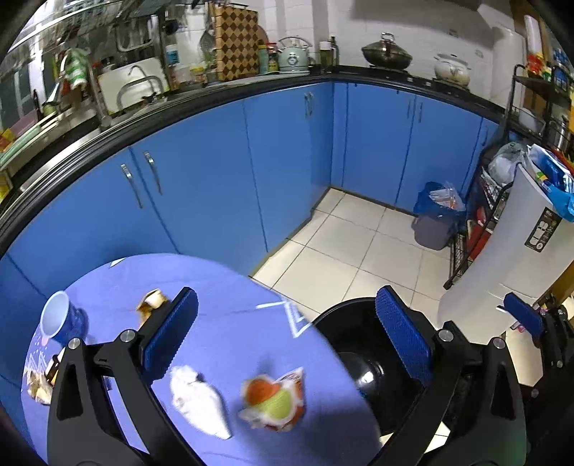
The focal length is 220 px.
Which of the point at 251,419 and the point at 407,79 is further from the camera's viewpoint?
the point at 407,79

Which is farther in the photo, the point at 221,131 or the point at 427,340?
the point at 221,131

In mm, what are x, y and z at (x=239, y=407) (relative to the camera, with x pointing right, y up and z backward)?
(-46, -175, -165)

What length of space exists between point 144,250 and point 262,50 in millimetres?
1343

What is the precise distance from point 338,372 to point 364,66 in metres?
1.81

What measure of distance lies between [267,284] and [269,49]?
1455 millimetres

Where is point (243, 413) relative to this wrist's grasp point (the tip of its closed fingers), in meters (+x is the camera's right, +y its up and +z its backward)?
(-0.035, -0.116, -0.004)

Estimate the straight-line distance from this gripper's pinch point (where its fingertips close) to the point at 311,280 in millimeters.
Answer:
885

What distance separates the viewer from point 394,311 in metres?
0.09

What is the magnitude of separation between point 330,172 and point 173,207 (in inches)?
43.60

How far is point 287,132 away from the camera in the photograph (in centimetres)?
82.3

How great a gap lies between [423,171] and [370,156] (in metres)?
0.33

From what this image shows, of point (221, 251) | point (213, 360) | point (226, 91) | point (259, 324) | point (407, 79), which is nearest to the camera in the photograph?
point (213, 360)

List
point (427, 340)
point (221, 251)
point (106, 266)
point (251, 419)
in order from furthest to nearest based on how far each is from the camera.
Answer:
1. point (221, 251)
2. point (106, 266)
3. point (251, 419)
4. point (427, 340)

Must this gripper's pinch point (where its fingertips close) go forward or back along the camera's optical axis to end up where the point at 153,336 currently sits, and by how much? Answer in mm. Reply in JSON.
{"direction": "back", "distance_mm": 65}

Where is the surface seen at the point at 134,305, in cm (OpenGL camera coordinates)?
(-22.0, -10.8, -25.3)

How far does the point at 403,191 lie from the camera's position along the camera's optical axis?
1.20 metres

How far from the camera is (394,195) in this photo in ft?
4.11

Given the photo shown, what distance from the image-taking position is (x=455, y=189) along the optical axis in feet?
2.96

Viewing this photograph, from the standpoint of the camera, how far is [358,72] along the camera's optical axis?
1277 millimetres

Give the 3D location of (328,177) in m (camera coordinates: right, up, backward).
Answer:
(0.277, 0.354, -1.409)

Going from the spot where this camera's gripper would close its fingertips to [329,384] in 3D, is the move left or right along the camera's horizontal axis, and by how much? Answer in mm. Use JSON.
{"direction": "right", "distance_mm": 44}

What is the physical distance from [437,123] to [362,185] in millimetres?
643

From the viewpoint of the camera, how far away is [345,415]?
0.15 meters

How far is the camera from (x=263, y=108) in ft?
2.18

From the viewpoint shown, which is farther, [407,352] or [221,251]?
[221,251]

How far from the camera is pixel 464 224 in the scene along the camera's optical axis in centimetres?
95.6
